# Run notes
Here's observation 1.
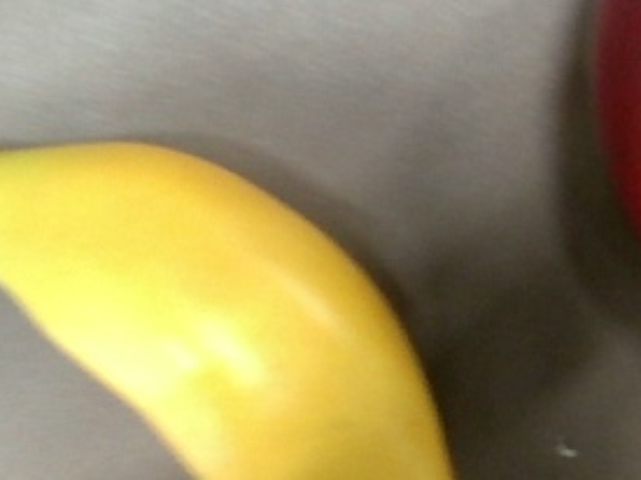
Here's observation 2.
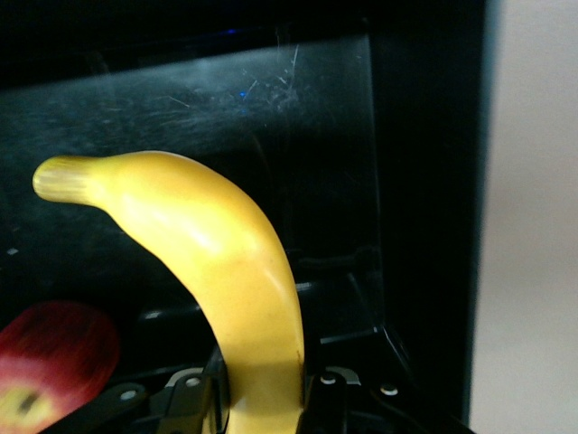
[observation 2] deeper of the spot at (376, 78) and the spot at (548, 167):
the spot at (548, 167)
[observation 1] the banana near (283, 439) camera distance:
13 cm
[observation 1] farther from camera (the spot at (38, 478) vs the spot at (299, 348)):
the spot at (38, 478)
